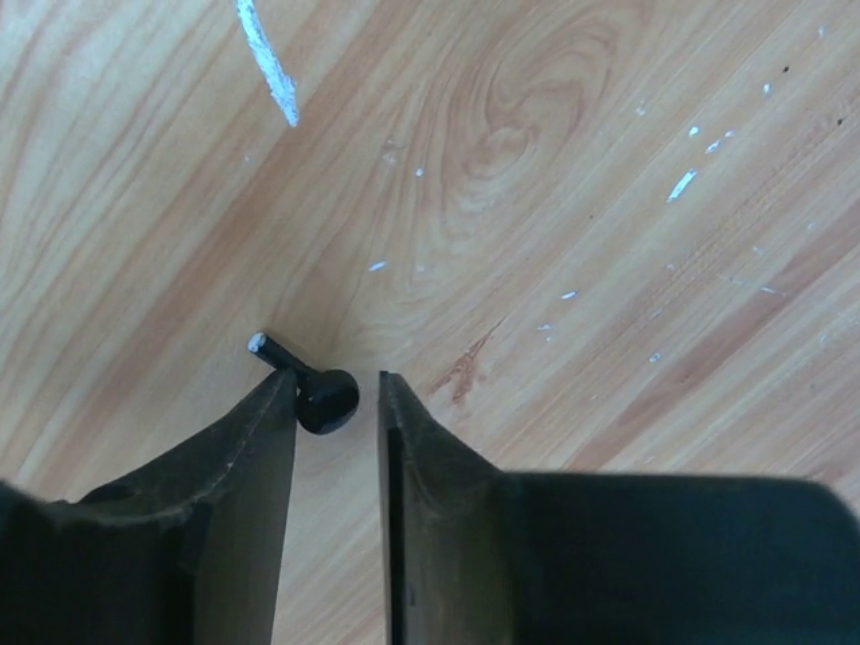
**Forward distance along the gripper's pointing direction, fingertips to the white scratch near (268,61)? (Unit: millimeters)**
roughly 32 millimeters

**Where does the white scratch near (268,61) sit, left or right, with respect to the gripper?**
left

